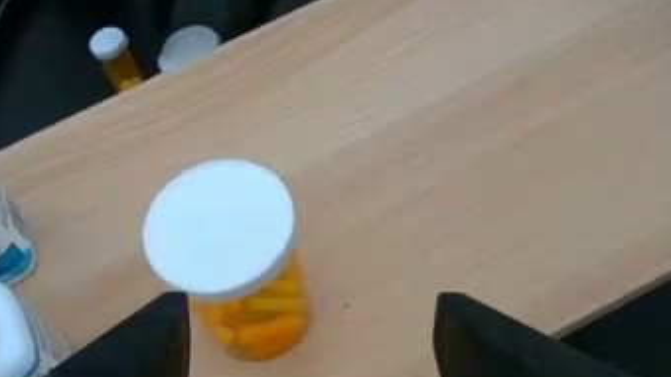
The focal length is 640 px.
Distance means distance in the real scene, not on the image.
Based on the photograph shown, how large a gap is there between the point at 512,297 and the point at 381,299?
0.04 meters

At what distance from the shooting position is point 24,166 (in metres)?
0.28

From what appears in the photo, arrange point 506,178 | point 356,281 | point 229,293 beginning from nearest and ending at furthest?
point 229,293, point 356,281, point 506,178

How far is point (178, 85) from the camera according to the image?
303mm

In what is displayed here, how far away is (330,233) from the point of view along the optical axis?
0.25 m

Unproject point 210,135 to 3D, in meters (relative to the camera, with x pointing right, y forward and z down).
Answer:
(-0.057, 0.285, -0.024)

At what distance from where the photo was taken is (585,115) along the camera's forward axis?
27.2cm

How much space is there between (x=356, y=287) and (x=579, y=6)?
0.557 ft

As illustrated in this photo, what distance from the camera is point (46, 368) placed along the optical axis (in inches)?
7.15

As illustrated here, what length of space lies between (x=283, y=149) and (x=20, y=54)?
1.256 ft

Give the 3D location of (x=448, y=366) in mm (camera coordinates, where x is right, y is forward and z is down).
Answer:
(17, 100, 27)

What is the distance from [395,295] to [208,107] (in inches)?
4.97

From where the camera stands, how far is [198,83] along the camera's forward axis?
0.30 metres

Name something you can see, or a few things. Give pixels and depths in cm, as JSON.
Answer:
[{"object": "shelf", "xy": [403, 150], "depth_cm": 27.0}]

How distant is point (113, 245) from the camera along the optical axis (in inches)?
10.06

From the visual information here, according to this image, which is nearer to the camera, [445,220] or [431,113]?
[445,220]

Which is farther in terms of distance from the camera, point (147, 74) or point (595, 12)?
point (147, 74)

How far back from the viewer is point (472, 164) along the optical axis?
26.3 cm
